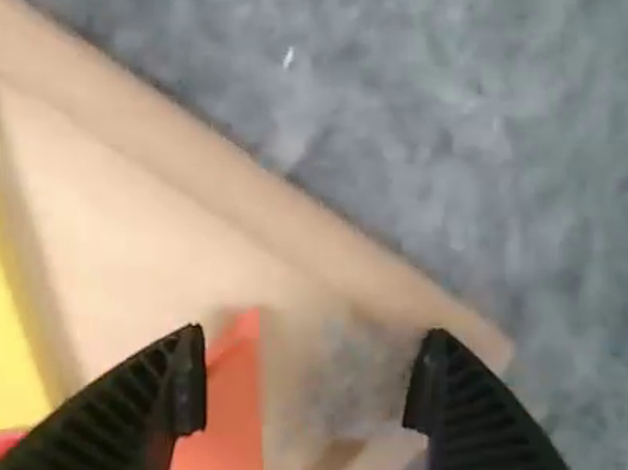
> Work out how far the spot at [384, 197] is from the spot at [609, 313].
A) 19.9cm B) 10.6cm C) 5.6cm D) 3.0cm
C
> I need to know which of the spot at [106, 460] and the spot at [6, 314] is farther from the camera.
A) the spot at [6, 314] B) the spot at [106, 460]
A
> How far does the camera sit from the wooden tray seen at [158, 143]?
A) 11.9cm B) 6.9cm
A
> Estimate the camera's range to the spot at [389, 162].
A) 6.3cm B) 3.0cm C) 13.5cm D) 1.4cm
C
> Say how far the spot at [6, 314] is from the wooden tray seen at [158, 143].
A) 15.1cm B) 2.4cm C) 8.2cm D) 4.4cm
D
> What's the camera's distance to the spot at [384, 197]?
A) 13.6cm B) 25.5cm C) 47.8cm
A
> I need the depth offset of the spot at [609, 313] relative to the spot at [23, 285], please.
2.4cm.
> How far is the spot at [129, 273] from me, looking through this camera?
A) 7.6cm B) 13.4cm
B
